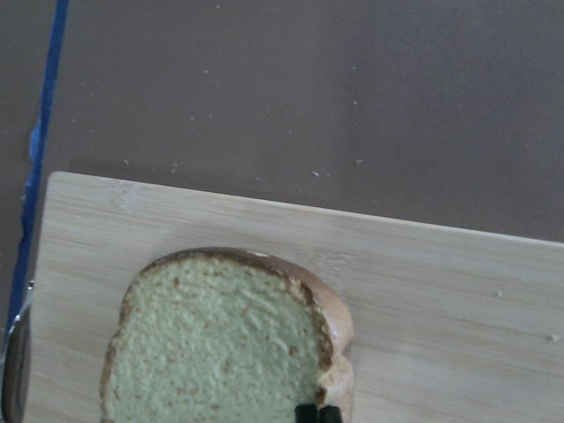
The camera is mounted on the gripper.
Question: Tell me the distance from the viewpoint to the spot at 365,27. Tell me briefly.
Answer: Close to 0.195m.

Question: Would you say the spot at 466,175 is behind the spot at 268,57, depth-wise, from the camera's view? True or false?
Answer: false

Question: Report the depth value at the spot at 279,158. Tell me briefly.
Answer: The spot at 279,158 sits about 0.205m away.

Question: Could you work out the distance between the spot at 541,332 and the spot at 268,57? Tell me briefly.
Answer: Roughly 0.173m.

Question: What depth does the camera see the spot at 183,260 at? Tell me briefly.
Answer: The camera is 0.166m from the spot at 183,260.

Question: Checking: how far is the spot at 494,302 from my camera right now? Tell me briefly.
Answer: Somewhere near 0.161m.

